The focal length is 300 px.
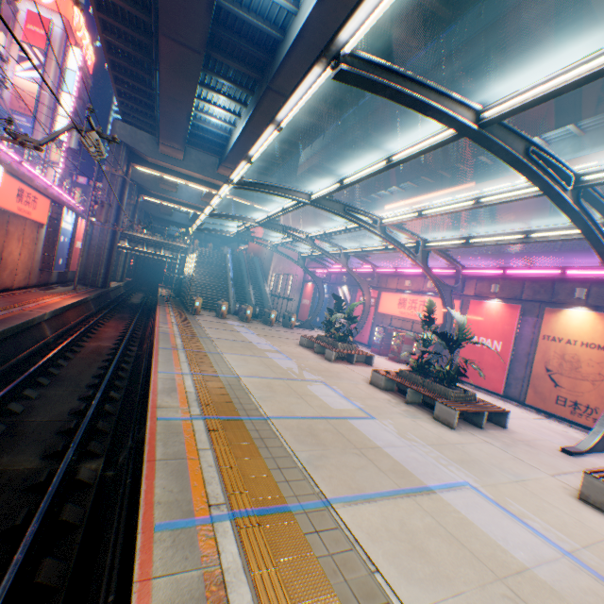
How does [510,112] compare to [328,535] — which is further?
[510,112]

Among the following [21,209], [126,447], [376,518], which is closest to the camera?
[376,518]

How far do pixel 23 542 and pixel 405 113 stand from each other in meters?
23.8

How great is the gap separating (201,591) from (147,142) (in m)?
34.1

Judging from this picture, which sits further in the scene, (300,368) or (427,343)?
(300,368)

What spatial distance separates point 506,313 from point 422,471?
1182 centimetres

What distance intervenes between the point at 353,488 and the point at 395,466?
1430mm

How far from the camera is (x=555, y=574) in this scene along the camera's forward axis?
3.98 m

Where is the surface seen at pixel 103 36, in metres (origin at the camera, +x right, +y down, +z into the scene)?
(-11.42, -15.27, 17.36)

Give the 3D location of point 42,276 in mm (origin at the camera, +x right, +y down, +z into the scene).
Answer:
(-17438, -1747, 20328)

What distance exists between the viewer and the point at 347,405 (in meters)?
9.06

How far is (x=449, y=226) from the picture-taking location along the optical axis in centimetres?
4419

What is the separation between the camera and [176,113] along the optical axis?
21375 mm

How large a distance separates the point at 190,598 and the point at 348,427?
5083mm

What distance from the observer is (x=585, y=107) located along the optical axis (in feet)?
44.8

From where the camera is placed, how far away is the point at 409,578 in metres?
3.46

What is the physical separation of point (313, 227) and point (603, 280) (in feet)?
91.3

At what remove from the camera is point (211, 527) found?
3678mm

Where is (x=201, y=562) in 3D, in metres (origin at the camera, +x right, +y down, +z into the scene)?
(-1.07, 2.76, 3.20)

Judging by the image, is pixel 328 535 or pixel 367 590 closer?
pixel 367 590

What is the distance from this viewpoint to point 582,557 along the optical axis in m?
4.41

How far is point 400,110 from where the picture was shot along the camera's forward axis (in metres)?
19.1

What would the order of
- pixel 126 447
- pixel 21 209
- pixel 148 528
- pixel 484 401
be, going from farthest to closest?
pixel 21 209 > pixel 484 401 > pixel 126 447 > pixel 148 528
